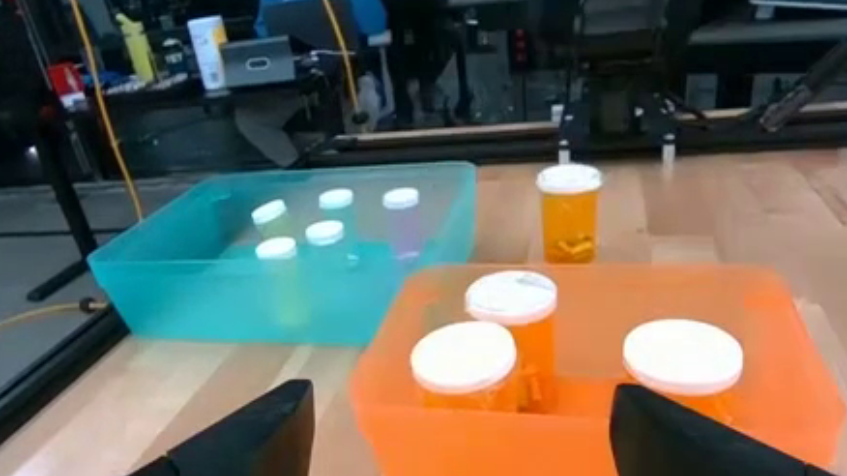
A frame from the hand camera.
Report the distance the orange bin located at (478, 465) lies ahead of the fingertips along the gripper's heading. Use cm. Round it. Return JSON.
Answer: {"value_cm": 14}
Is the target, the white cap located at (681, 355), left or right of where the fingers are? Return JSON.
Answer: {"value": "right"}
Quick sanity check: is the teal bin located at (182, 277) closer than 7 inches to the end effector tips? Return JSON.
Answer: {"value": false}
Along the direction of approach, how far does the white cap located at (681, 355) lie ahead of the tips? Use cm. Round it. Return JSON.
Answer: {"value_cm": 14}
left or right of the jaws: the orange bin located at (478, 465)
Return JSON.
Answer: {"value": "right"}
